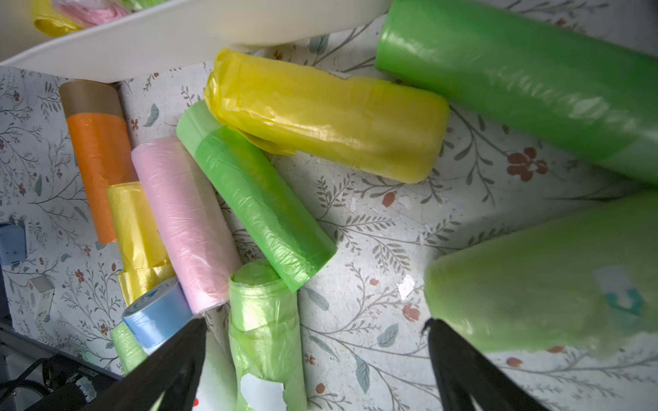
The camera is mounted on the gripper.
Q: How distant is the pink roll seen at x=195, y=233 from the gripper fingertips, in millimeters? Reply in plain English.
A: I estimate 131 mm.
Q: How far is the yellow roll seen at x=371, y=124 in front of your fingers, counting only the direction they point, in millimeters? Reply in plain English.
A: Still 65 mm.
Q: Distance and direction, both horizontal and vertical, from the gripper's aim to the yellow roll seen at x=371, y=124, in millimeters? Reply in plain English.
A: Just 27 mm right and 67 mm up.
Q: sideways offset the light green roll seen at x=264, y=320 vs gripper
I need it in millimeters. Reply in plain English.
A: 40 mm left, more or less.
Q: tcp to the light green roll seen at x=264, y=320 along the approach axis, how far
I need it in millimeters. Reply in plain English.
A: I'd say 49 mm.
